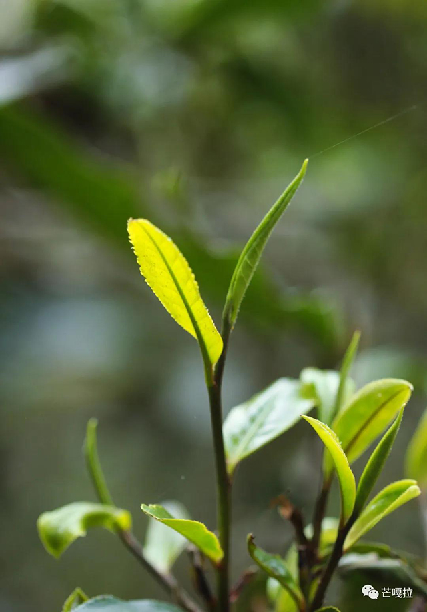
Q1. Seen from the camera, which is farther off, the spot at pixel (424, 451) or the spot at pixel (169, 264)?
A1. The spot at pixel (424, 451)

Q2. Seen from the camera, which is farther off, the spot at pixel (425, 438) or the spot at pixel (397, 387)?
A2. The spot at pixel (425, 438)

Q3. From the camera, how far is the green leaf at (256, 250)? A rough figure will do.
A3. 17 cm

